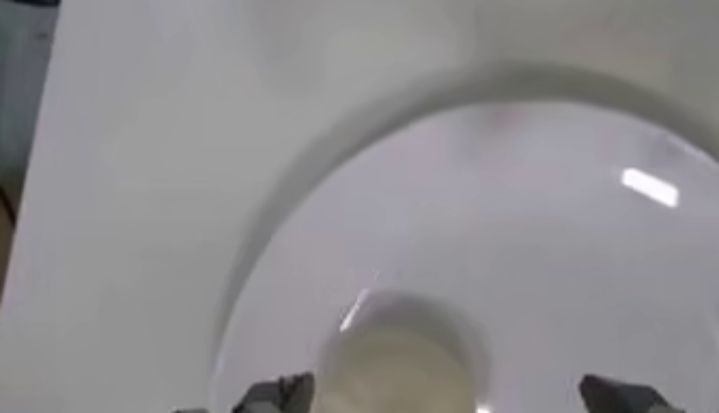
| the point at x=700, y=317 z distance from camera (cm) | 35.3 |
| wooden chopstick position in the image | not in frame |
| the plate at x=582, y=257 depth value (cm) | 35.6 |
